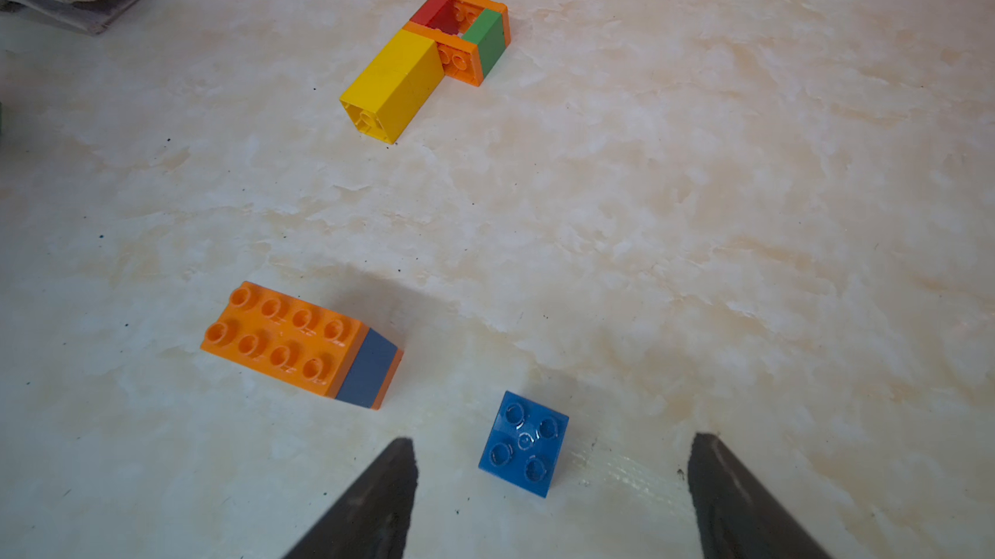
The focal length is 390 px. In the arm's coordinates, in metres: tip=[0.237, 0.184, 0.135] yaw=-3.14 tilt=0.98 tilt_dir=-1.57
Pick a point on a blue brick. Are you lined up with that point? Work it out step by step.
Blue brick: pixel (524, 443)
Spot straight below the gripper: (552, 468)
Gap right in the picture ≈ -0.012 m
Gap up in the picture ≈ 0.009 m
Picture right, in the arm's axes = (cos(yaw), sin(yaw)) = (cos(-3.14), sin(-3.14)) = (-1.000, -0.002)
Picture up, in the arm's axes = (-sin(yaw), cos(yaw)) = (0.002, -1.000)
Move = gap right * picture right + gap up * picture up = -0.012 * (-1.000, -0.002) + 0.009 * (0.002, -1.000) = (0.012, -0.009) m
New position = tip + move = (0.237, 0.184) + (0.012, -0.009) = (0.249, 0.175) m
Length of the move = sqrt(0.012^2 + (-0.009)^2) = 0.015 m
Lined up (within 0.02 m)? 0.015 < 0.02, so yes
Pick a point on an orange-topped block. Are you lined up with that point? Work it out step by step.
Orange-topped block: pixel (297, 341)
Spot straight below the gripper: (552, 468)
Gap right in the picture ≈ -0.114 m
Gap up in the picture ≈ 0.045 m
Picture right, in the arm's axes = (cos(yaw), sin(yaw)) = (cos(-3.14), sin(-3.14)) = (-1.000, -0.002)
Picture up, in the arm's axes = (-sin(yaw), cos(yaw)) = (0.002, -1.000)
Move = gap right * picture right + gap up * picture up = -0.114 * (-1.000, -0.002) + 0.045 * (0.002, -1.000) = (0.114, -0.045) m
New position = tip + move = (0.237, 0.184) + (0.114, -0.045) = (0.351, 0.139) m
Length of the move = sqrt(0.114^2 + (-0.045)^2) = 0.123 m
Lined up (within 0.02 m)? 0.123 >= 0.02, so no
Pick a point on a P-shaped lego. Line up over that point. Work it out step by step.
P-shaped lego: pixel (428, 59)
Spot straight below the gripper: (552, 468)
Gap right in the picture ≈ -0.097 m
Gap up in the picture ≈ 0.259 m
Picture right, in the arm's axes = (cos(yaw), sin(yaw)) = (cos(-3.14), sin(-3.14)) = (-1.000, -0.002)
Picture up, in the arm's axes = (-sin(yaw), cos(yaw)) = (0.002, -1.000)
Move = gap right * picture right + gap up * picture up = -0.097 * (-1.000, -0.002) + 0.259 * (0.002, -1.000) = (0.098, -0.259) m
New position = tip + move = (0.237, 0.184) + (0.098, -0.259) = (0.335, -0.075) m
Length of the move = sqrt(0.098^2 + (-0.259)^2) = 0.277 m
Lined up already (within 0.02 m)? 0.277 >= 0.02, so no
